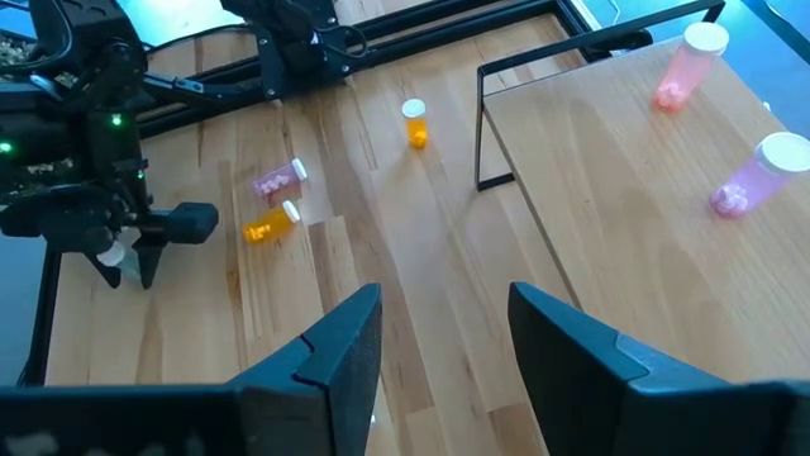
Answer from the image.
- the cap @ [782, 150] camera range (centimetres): 23
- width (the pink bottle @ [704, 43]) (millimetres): 25
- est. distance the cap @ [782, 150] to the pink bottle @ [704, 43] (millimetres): 89
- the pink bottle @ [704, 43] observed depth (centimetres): 27
